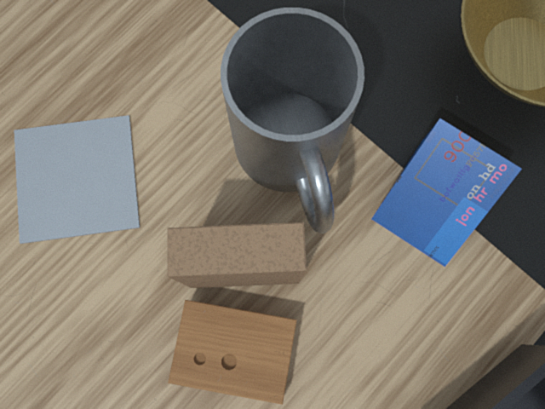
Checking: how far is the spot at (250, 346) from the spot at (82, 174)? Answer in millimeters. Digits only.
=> 151
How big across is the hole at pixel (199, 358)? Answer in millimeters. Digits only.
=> 7
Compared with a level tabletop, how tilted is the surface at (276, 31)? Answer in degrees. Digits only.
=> 90
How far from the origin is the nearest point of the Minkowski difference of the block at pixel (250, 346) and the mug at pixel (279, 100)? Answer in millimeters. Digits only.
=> 51
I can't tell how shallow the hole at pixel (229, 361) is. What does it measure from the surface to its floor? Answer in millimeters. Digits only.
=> 4
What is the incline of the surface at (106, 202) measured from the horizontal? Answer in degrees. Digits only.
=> 0
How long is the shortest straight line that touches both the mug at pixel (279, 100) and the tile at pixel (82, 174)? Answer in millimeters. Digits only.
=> 64
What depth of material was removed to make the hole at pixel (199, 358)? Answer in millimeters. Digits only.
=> 3
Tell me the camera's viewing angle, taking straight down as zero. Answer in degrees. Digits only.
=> 12
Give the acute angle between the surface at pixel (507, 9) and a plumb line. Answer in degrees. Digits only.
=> 39
